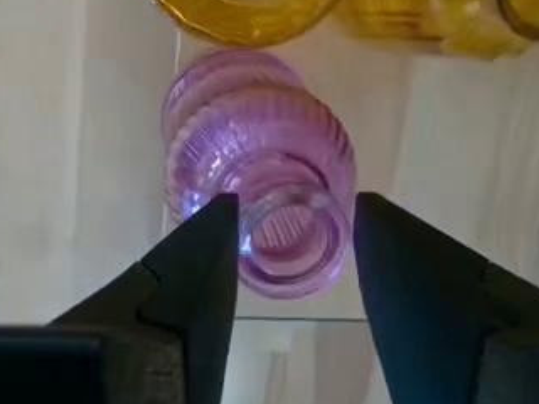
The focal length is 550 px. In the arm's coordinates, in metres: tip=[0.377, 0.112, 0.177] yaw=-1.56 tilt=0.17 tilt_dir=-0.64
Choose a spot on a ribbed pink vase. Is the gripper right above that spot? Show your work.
Ribbed pink vase: pixel (255, 137)
Going straight down, the gripper lands at: (290, 189)
Gap right in the image ≈ -0.007 m
Gap up in the image ≈ 0.008 m
Image right, in the arm's axes = (cos(yaw), sin(yaw)) = (cos(-1.56), sin(-1.56)) = (0.011, -1.000)
Image up, in the arm's axes = (-sin(yaw), cos(yaw)) = (1.000, 0.011)
Move = gap right × image right + gap up × image up = -0.007 × (0.011, -1.000) + 0.008 × (1.000, 0.011) = (0.008, 0.007) m
Target = tip + move = (0.377, 0.112) + (0.008, 0.007) = (0.385, 0.119) m
Length of the move = √(0.008² + 0.007²) = 0.011 m
Lined up (within 0.02 m)? 0.011 < 0.02, so yes
